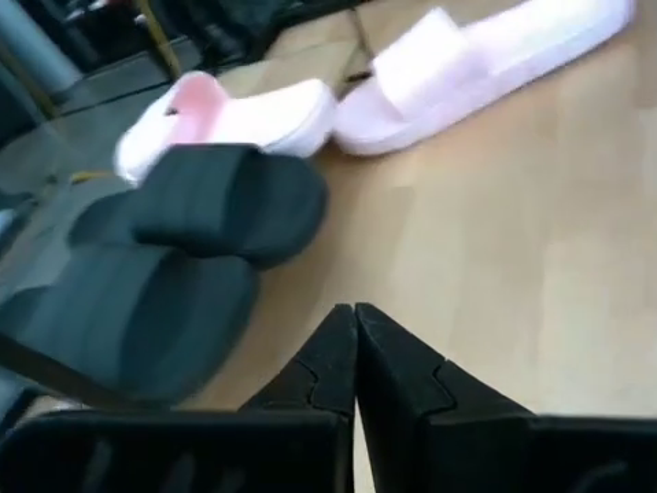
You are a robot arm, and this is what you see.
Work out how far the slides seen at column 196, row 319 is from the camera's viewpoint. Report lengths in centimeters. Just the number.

25.0

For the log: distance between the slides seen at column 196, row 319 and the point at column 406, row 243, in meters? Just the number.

0.156

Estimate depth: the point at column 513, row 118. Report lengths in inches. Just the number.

14.3

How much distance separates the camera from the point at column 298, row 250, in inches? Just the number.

10.9

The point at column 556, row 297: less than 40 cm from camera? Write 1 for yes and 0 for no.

1

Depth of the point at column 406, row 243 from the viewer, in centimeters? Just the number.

32.3

